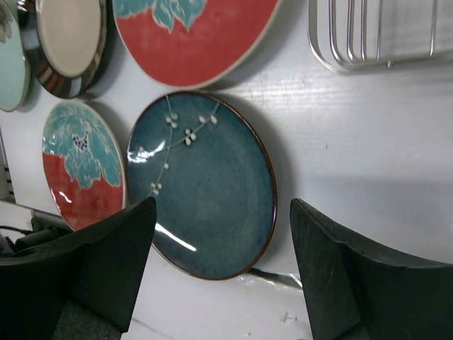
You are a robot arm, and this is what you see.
1. To be at the dish rack @ (371, 33), must the plate @ (197, 157) go farther from the camera or closer to it?
closer
2. The flower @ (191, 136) is where the dish rack @ (371, 33) has to end up. Which way does it move, left or right?
left
3. In terms of distance from the camera, is the dish rack @ (371, 33) closer or farther than the flower?
closer
